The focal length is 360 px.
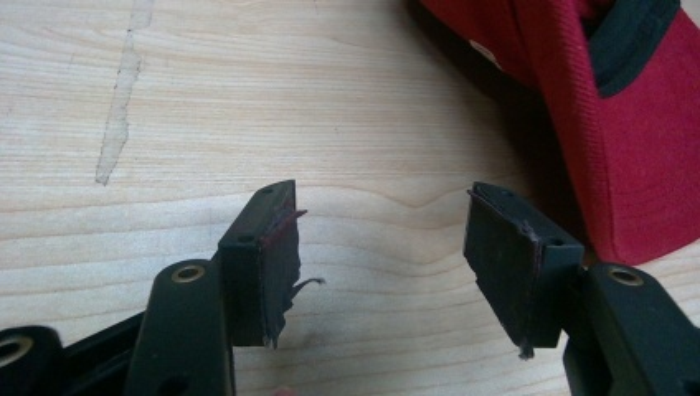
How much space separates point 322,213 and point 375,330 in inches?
1.85

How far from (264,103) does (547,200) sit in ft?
0.440

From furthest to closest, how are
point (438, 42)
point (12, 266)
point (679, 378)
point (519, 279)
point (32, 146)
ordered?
point (438, 42), point (32, 146), point (12, 266), point (519, 279), point (679, 378)

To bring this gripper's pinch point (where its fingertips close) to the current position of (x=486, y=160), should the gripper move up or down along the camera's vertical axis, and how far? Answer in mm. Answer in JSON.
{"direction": "up", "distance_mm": 25}

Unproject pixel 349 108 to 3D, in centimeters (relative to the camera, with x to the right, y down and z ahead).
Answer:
(0.0, -4.3, 17.0)

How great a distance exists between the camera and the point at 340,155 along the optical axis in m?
0.154

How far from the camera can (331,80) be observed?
179mm

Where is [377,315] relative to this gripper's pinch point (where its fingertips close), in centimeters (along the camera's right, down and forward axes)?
(0.0, 3.2, 0.7)

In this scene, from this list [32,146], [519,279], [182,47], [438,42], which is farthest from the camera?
[438,42]

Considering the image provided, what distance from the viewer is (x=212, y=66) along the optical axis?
0.565ft

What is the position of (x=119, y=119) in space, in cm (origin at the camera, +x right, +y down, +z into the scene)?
(-9.6, -3.3, 14.8)

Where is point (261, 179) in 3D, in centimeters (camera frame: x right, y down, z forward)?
(-3.5, -0.8, 14.3)

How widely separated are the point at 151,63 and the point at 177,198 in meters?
0.078

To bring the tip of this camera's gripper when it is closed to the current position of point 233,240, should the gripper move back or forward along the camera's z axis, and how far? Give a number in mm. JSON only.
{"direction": "back", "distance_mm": 41}

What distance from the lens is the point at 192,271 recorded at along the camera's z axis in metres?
0.070

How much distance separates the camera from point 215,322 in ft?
0.186

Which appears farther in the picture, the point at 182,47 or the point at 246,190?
the point at 182,47

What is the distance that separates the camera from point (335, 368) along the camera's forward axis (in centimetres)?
11.0

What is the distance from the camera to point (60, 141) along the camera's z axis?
0.455ft

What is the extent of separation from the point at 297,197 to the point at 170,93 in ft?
0.257

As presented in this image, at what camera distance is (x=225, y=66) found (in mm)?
173

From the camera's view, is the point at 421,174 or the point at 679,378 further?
the point at 421,174

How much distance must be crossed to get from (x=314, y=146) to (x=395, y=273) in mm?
64

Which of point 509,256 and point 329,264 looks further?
point 329,264

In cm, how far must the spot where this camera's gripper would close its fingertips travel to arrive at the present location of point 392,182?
4.1

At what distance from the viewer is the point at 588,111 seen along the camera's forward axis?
0.118 metres

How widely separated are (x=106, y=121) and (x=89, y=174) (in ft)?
0.087
